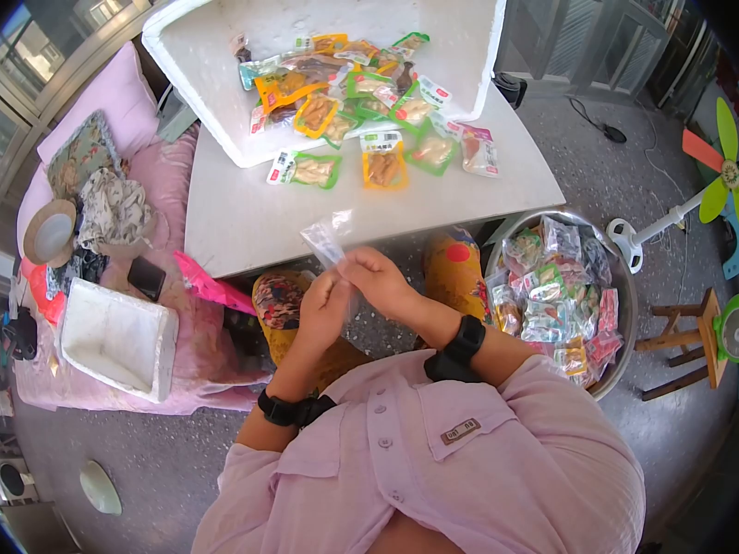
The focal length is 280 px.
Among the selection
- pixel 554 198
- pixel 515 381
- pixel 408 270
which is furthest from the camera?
pixel 408 270

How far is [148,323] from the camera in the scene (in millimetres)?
490

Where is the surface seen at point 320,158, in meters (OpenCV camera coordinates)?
(-0.093, -0.230, 0.510)

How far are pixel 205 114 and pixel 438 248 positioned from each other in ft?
1.558

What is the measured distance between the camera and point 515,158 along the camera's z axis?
491 mm

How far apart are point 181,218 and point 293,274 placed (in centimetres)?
35.6

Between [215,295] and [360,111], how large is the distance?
0.453 metres

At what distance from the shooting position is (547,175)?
47.8cm

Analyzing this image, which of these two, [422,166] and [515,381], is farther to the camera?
[422,166]

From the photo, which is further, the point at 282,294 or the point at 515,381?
the point at 282,294

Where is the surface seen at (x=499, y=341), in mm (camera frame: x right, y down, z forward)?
(161, 79, 318)

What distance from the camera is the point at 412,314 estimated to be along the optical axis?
323 mm

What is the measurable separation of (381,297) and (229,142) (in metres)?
0.403

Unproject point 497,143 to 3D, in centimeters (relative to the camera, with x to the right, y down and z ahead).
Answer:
(27.1, -27.9, 50.4)

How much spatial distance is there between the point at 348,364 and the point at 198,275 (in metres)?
0.334

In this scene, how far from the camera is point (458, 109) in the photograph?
49.5cm

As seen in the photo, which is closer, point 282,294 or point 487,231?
point 282,294

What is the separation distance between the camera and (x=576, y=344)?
70.7 cm

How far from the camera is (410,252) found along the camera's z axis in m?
0.936

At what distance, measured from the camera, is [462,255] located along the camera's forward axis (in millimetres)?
480

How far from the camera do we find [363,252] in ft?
1.089

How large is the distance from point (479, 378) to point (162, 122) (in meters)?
1.062

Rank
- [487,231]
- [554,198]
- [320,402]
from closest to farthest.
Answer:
[320,402]
[554,198]
[487,231]
